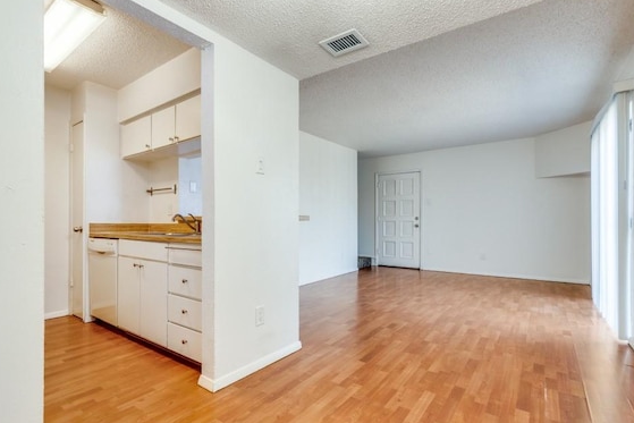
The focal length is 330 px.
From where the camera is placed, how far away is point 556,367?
2.29 meters

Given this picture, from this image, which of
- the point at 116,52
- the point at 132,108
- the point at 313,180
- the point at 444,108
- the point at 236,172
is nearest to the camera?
the point at 236,172

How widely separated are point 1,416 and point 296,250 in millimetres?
1813

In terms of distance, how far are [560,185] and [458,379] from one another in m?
4.69

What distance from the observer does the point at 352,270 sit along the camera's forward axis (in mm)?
6448

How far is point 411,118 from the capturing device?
14.8 ft

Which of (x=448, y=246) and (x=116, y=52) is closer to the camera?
(x=116, y=52)

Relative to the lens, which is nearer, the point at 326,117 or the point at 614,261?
the point at 614,261

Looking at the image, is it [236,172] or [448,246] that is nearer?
[236,172]

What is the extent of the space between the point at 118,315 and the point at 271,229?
5.41 feet

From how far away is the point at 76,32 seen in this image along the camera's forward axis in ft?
7.43

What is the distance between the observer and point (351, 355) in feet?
8.00

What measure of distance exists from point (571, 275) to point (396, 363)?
454 cm

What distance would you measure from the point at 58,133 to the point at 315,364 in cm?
347

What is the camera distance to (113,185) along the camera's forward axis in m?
3.38

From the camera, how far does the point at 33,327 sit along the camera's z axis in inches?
46.8

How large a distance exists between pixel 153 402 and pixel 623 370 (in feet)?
9.79

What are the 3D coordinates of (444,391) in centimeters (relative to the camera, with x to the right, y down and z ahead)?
(74, 105, 193)

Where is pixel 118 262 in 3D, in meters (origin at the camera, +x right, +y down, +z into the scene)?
(-1.73, 0.45, 2.78)

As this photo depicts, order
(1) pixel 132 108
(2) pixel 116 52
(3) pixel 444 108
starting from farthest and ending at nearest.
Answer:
(3) pixel 444 108 > (1) pixel 132 108 > (2) pixel 116 52

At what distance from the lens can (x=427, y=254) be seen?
21.8 feet

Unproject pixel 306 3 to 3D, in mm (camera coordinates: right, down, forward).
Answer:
(-57, -1069, 1748)

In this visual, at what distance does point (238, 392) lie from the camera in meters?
1.88
